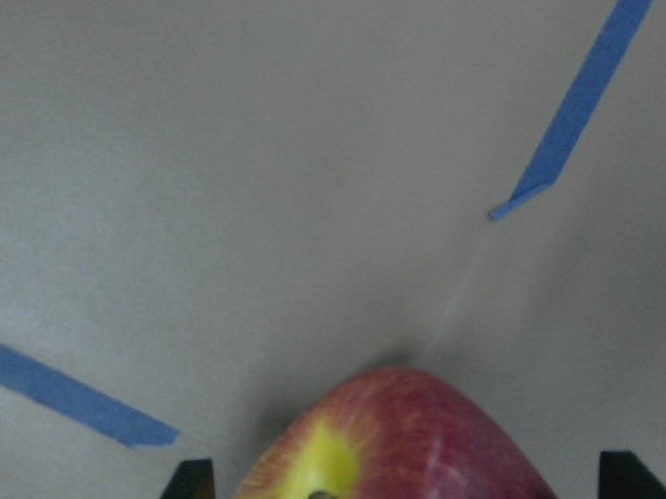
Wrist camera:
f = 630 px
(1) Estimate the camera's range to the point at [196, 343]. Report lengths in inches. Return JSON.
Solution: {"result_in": 6.9}
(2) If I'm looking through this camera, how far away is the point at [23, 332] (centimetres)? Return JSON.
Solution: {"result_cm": 17.2}
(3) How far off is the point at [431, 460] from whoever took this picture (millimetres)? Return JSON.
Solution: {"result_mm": 138}
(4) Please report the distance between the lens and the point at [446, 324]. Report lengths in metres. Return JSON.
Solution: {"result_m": 0.181}
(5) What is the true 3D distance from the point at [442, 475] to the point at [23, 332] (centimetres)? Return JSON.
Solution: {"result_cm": 11.6}
